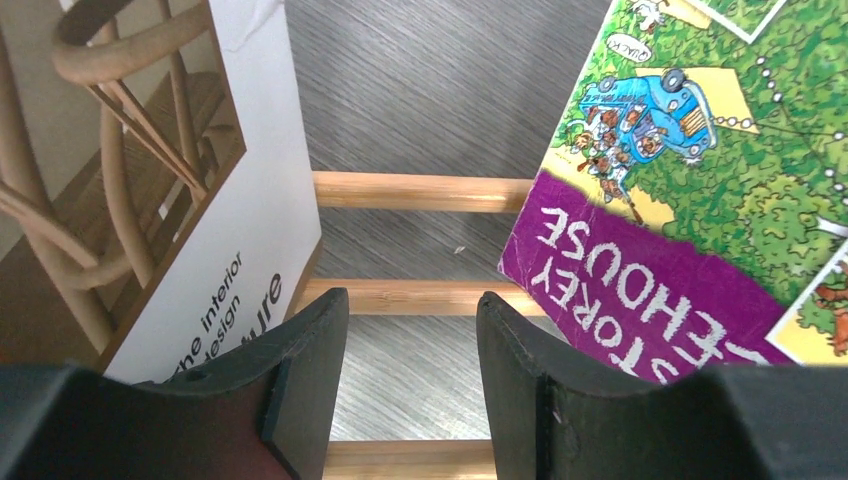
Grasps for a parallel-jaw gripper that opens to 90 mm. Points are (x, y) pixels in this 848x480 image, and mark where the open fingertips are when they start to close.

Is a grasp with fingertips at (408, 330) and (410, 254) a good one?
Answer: Yes

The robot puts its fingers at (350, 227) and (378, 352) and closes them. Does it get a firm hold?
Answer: Yes

